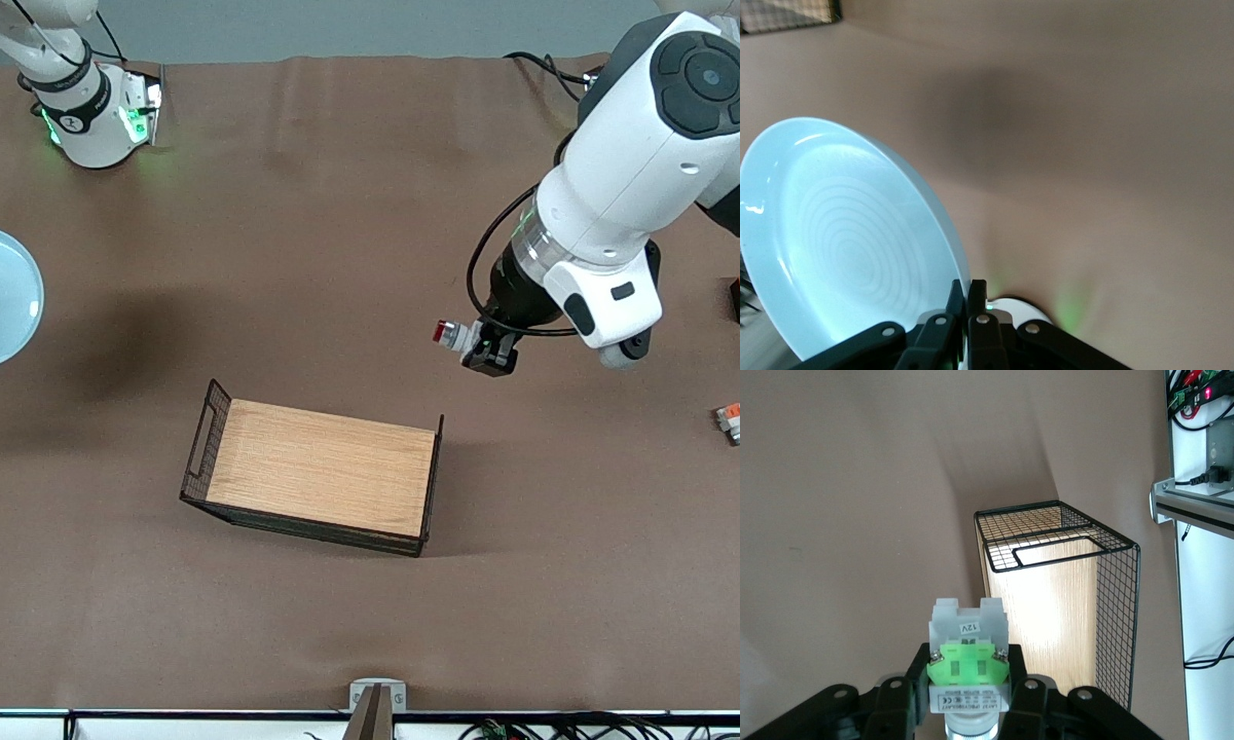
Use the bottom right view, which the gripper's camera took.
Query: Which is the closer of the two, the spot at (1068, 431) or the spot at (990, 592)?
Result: spot at (990, 592)
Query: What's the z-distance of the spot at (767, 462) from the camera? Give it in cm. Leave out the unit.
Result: 46.5
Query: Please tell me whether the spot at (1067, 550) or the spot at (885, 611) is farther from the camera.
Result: spot at (885, 611)
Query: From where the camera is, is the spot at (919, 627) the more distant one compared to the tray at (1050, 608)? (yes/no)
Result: Yes
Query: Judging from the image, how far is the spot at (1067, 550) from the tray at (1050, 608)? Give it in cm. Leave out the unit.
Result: 9.8
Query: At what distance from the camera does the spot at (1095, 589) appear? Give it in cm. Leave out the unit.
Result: 43.5
